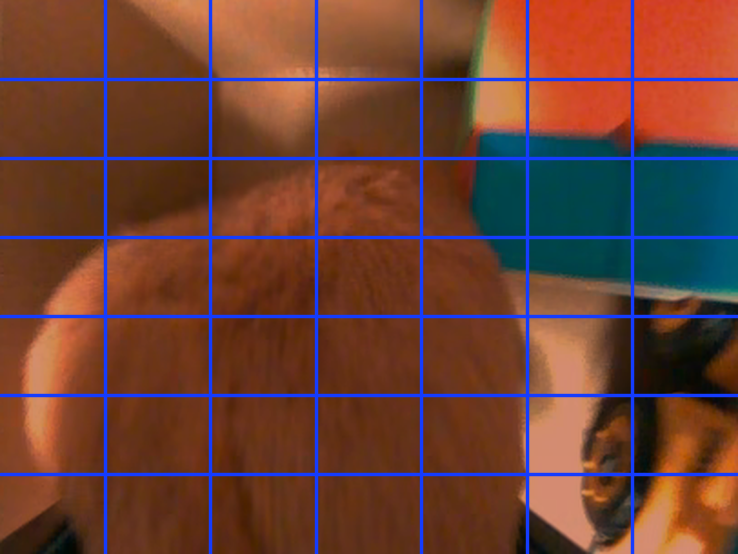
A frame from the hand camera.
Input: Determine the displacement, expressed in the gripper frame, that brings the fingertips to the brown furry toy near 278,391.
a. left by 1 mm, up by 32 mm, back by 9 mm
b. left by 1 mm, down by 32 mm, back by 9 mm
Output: a
